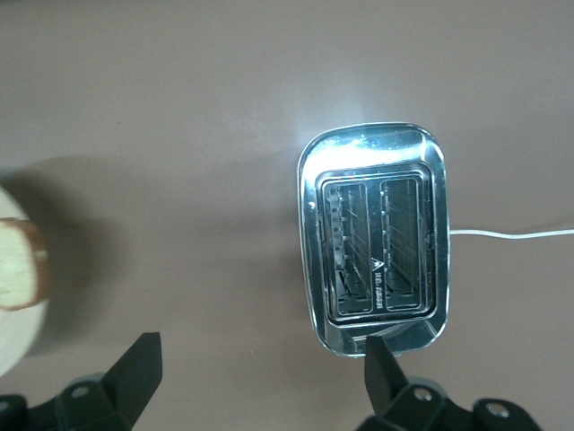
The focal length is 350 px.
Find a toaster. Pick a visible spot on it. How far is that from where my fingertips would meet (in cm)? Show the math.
Where the fingertips would meet: pixel (266, 343), depth ≈ 16.4 cm
Toaster: pixel (377, 239), depth ≈ 37.1 cm
Ahead = object depth − fingertip depth = 37.1 − 16.4 = 20.7 cm
Right of the fingertips ≈ 10.5 cm
Down from the fingertips ≈ -3.6 cm
Distance = √(ahead² + right² + down²) = √(20.7² + 10.5² + (-3.6)²) = 23.5 cm
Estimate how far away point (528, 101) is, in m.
0.516
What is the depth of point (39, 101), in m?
0.522
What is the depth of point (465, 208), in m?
0.540
